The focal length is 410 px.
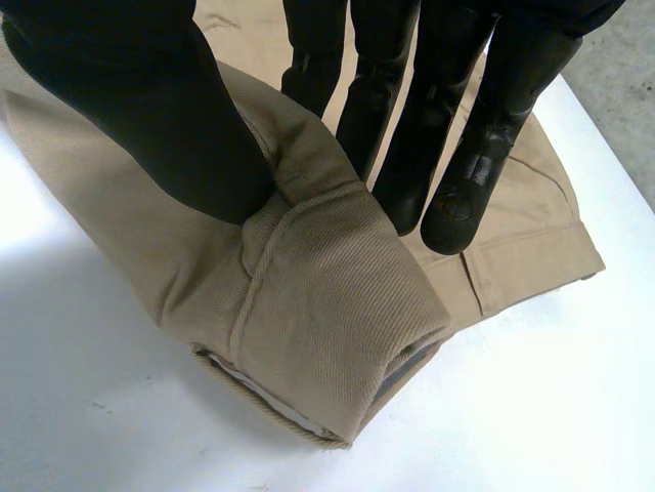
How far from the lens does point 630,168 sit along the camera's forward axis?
613mm

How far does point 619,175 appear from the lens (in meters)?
0.59

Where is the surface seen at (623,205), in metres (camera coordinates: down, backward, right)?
(-0.051, -0.549, 0.412)

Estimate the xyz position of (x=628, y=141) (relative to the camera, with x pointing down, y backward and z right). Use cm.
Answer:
(-15.3, -60.8, 46.5)

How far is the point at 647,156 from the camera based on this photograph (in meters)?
0.60

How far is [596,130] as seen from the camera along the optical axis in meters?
0.62

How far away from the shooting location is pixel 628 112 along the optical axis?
1.963 feet

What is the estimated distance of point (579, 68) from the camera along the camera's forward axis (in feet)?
2.05

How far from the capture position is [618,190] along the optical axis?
56.3 cm

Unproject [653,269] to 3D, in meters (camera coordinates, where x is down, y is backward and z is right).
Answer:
(0.034, -0.520, 0.429)

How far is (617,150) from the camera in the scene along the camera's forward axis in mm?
619

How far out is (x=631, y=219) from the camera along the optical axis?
1.786 ft
